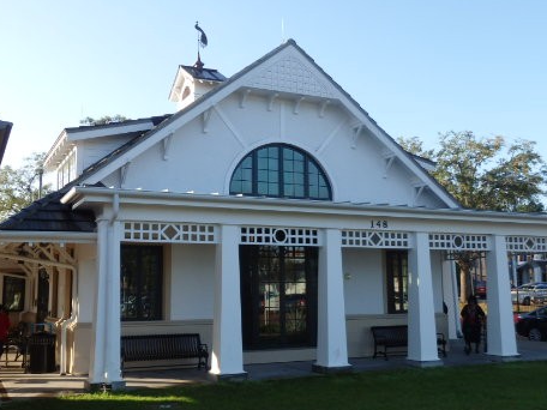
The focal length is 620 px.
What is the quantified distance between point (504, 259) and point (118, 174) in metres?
9.37

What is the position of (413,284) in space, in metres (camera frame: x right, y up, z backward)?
(3.14, -1.80, -14.06)

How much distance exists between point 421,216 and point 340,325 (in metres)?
3.26

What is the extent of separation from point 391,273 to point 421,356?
11.2ft

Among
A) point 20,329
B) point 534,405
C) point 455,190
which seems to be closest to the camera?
point 534,405

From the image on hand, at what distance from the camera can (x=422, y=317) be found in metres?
13.9

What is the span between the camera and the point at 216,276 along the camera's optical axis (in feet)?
40.1

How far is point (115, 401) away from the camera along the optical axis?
1002cm

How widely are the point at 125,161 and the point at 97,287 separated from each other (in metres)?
3.01

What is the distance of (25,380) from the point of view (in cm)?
1254

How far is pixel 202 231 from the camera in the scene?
12340 mm

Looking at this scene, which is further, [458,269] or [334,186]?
[458,269]

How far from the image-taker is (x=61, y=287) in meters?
15.2

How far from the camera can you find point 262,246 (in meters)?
14.9

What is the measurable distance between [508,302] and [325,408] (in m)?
7.23

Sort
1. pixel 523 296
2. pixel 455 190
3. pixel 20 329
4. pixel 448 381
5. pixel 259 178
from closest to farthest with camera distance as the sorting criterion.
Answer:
pixel 448 381 → pixel 259 178 → pixel 20 329 → pixel 455 190 → pixel 523 296

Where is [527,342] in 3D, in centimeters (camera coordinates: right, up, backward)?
(866, -469, -2139)

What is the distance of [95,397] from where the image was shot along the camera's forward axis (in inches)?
406

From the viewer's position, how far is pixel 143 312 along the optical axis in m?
13.7

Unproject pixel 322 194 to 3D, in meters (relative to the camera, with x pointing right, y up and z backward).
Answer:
(1.22, 0.26, -15.69)

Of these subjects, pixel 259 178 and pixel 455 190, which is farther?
pixel 455 190

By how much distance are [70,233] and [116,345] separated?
223 centimetres

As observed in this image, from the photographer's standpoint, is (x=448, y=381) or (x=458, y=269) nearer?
(x=448, y=381)
